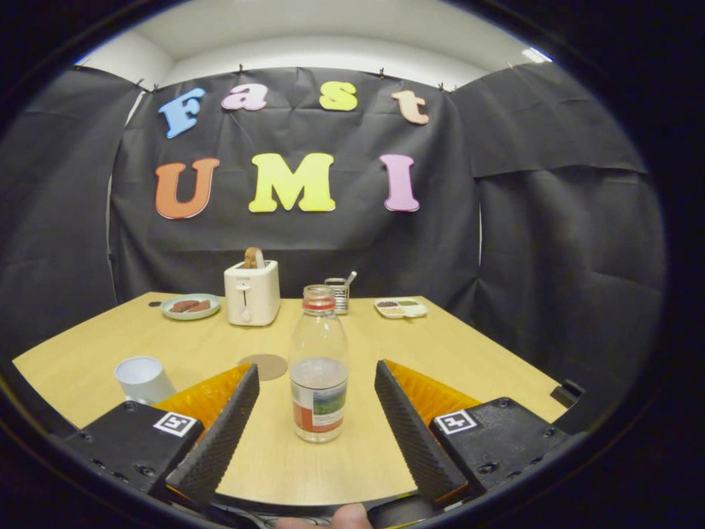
what is distance of the surface at column 324, row 394 to the camera
Options: 18.9 cm | 40.2 cm
Answer: 18.9 cm
Depth of the surface at column 369, row 444 from the viewer?
Options: 21.3 cm | 12.8 cm
Answer: 21.3 cm
Any idea how far the surface at column 369, row 444 is from the light wooden table at pixel column 147, row 345?
Options: 95.4 cm | 27.0 cm | 50.8 cm
Answer: 50.8 cm
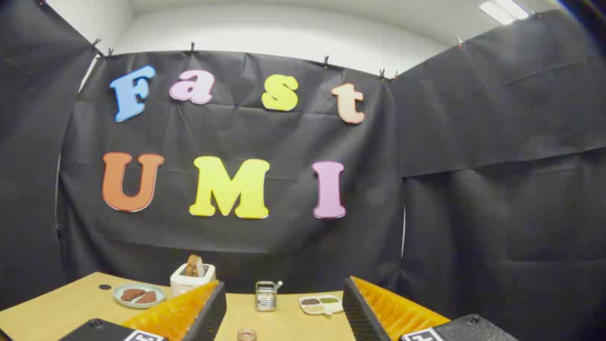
what is distance of the small metallic cup at pixel column 266, row 296 to the camera
Options: 144.2 cm | 70.4 cm | 605.3 cm | 295.4 cm
Answer: 70.4 cm
Depth of the plate at pixel column 139, row 295 from the viewer?
Options: 145.7 cm | 93.5 cm | 60.0 cm
Answer: 60.0 cm
Any idea how far the white toaster at pixel column 187, row 283 is from the small divided dish at pixel column 320, row 304?
Options: 20.9 cm | 45.1 cm
Answer: 45.1 cm
